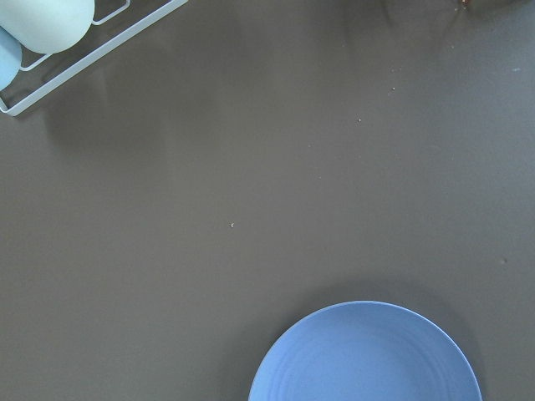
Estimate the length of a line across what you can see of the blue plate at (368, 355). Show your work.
Actual span ~ 18.4 cm
Opposite edges: (268, 350), (461, 350)
Span in the image = 461 - 268 = 193 px
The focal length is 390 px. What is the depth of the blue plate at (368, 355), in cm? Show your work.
Depth = focal length * actual span / span in the image = 390 * 18.4 / 193 = 37.2 cm
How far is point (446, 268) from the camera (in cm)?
39.9
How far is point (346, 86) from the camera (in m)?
0.408
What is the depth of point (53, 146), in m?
0.406
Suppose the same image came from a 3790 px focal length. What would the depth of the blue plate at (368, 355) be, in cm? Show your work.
Depth = focal length * actual span / span in the image = 3790 * 18.4 / 193 = 361.3 cm
